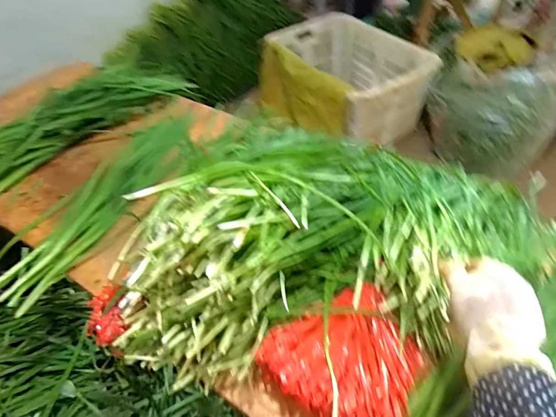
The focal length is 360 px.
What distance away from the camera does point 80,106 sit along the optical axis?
2.595 feet

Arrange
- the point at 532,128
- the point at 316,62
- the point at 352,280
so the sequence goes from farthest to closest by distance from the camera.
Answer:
the point at 316,62, the point at 532,128, the point at 352,280

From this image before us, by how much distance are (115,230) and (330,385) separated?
1.367 feet

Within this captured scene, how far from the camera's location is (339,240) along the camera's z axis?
508 mm

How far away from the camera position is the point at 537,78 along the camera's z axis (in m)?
1.31

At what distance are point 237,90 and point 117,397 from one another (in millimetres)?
1564

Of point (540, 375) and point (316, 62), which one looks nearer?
point (540, 375)

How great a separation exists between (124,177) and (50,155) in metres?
0.17

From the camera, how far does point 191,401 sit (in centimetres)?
74.1

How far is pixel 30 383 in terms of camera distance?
2.036ft

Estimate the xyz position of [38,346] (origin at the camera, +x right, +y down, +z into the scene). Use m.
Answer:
(-0.426, 0.247, 0.669)

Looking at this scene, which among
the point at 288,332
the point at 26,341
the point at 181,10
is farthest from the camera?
the point at 181,10

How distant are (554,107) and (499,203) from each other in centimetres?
110.2

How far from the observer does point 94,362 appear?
68.8 cm

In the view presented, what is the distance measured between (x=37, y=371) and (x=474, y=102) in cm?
160.9

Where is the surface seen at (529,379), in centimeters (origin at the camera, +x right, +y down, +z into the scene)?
(16.7, 11.3, 23.5)

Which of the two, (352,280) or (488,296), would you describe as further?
(352,280)

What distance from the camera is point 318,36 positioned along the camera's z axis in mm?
1839

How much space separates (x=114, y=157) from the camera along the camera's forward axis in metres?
0.74

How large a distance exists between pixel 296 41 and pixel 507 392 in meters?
1.83

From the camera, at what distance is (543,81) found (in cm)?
129.3

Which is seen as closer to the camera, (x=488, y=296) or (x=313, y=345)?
(x=488, y=296)

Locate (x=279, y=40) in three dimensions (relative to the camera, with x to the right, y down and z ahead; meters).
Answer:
(0.011, -0.810, 1.754)
